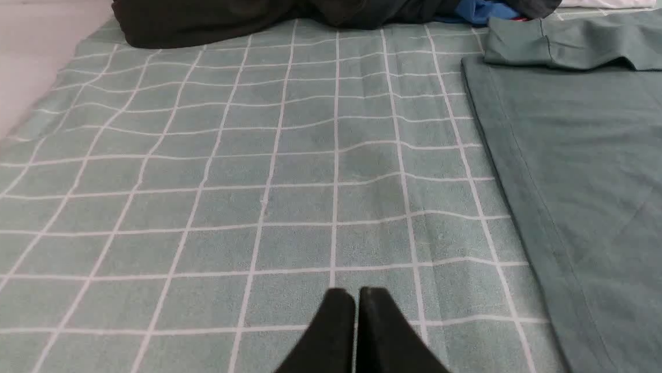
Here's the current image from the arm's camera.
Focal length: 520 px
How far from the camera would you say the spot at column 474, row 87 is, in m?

0.442 m

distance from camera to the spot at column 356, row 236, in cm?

31.5 cm

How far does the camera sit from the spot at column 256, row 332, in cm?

26.6 cm

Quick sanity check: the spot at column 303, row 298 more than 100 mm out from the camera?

yes

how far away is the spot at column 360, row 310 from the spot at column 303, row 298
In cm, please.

18.3 cm

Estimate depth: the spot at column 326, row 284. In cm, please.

28.7 cm

